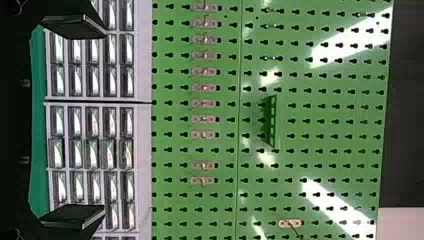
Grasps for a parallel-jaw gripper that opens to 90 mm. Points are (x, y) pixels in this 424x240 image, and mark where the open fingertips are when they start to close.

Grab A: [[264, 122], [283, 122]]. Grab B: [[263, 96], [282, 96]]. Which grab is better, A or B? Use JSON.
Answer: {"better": "A", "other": "off_balance"}

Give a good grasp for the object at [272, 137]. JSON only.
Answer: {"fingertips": [[264, 122], [283, 122]]}

